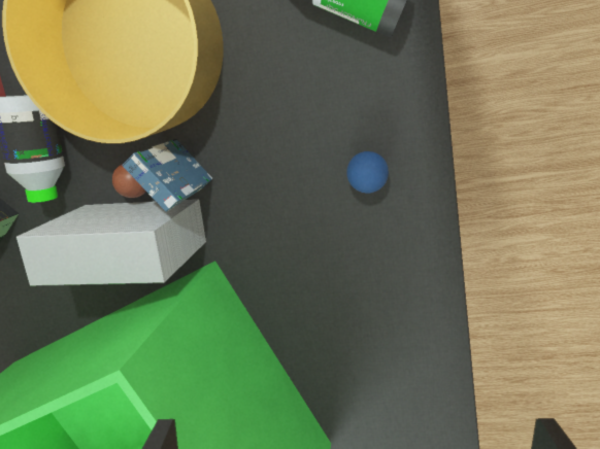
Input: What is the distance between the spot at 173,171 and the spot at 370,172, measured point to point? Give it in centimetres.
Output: 19.7 centimeters
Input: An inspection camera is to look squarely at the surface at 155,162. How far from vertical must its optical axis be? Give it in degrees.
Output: 90°
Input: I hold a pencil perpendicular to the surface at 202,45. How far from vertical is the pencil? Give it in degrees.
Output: 90°
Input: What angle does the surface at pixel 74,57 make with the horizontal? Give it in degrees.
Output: 0°
